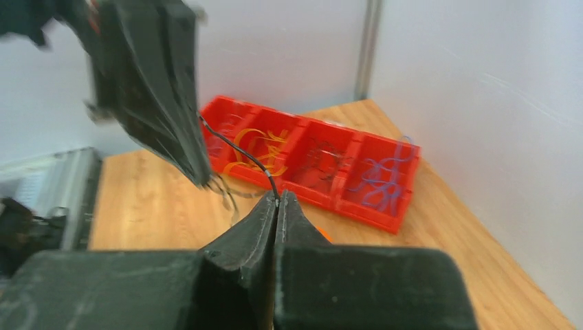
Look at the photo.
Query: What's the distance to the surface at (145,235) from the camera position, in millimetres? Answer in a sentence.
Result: The surface at (145,235) sits 553 millimetres from the camera.
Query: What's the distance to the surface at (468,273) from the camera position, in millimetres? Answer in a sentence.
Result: The surface at (468,273) sits 478 millimetres from the camera.
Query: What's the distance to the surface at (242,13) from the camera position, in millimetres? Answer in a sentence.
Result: The surface at (242,13) sits 619 millimetres from the camera.
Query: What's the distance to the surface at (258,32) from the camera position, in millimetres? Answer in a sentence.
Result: The surface at (258,32) sits 658 millimetres from the camera.
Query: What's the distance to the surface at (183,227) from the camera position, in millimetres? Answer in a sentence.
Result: The surface at (183,227) sits 562 millimetres from the camera.
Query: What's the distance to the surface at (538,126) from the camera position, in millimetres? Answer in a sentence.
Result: The surface at (538,126) sits 404 millimetres from the camera.
